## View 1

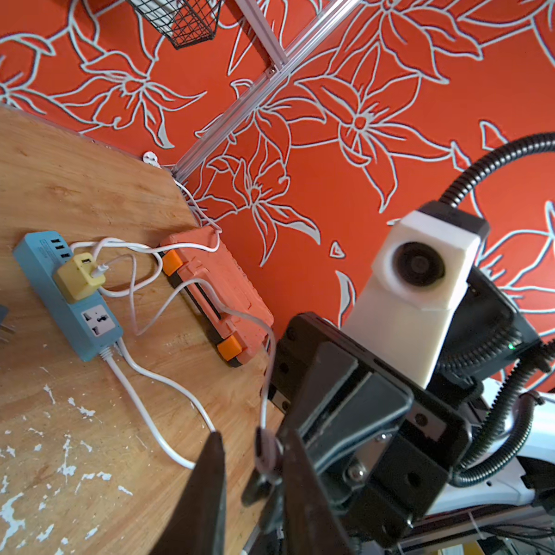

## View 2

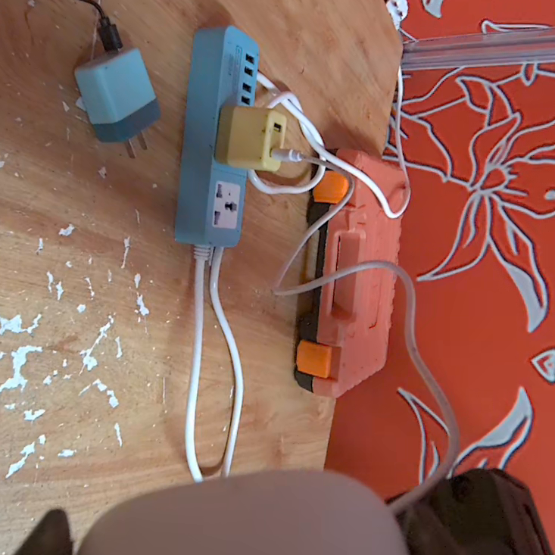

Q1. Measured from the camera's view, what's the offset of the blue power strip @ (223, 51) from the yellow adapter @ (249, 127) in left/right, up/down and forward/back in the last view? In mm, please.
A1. 19 left, 57 up, 17 forward

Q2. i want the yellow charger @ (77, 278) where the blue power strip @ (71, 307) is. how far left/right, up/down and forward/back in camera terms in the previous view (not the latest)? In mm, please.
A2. 16 left, 33 down, 14 forward

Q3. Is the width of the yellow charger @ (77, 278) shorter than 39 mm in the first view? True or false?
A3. False.

